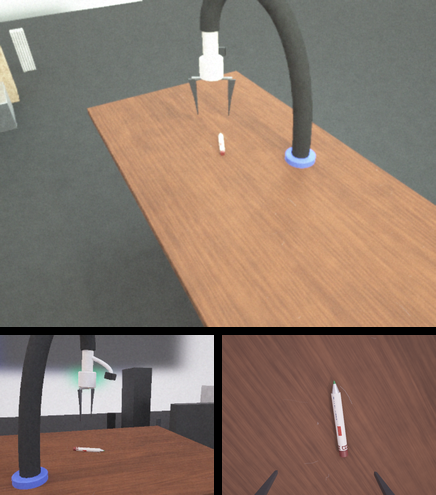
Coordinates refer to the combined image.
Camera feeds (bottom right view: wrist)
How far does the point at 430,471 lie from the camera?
0.304 m

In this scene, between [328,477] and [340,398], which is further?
[328,477]

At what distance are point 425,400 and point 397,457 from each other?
0.103 meters

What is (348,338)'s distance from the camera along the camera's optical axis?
249mm

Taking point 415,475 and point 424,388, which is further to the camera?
point 415,475

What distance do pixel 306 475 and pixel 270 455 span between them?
7.1 cm

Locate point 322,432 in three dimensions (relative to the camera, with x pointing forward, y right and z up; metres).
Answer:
(0.284, -0.010, -0.029)

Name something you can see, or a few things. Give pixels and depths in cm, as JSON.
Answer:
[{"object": "marker", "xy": [339, 421], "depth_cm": 26.4}]

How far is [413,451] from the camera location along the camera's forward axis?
294 millimetres

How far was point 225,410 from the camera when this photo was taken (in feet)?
0.893

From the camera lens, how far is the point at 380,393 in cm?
26.9

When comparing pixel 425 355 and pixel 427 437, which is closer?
pixel 425 355

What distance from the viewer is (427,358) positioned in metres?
0.257

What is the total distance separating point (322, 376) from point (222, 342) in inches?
5.90

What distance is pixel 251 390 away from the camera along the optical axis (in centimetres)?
26.5

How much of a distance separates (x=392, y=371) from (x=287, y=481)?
252mm

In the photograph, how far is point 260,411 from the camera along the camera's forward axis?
273 mm

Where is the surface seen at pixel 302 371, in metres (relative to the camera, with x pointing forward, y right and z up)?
(0.259, -0.040, 0.065)
